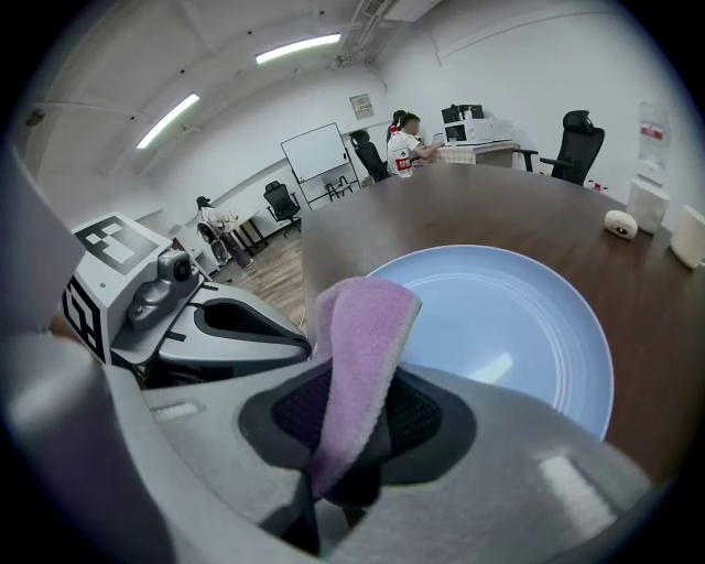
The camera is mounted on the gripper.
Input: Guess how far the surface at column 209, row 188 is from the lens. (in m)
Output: 2.852 meters
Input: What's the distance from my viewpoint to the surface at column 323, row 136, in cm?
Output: 295.1 centimeters
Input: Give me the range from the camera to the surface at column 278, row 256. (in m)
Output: 2.832 meters
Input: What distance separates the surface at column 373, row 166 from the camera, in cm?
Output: 172.8 centimeters
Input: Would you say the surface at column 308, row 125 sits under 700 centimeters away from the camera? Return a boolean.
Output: true
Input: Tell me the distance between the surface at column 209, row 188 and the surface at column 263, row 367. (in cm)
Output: 478.1 centimeters
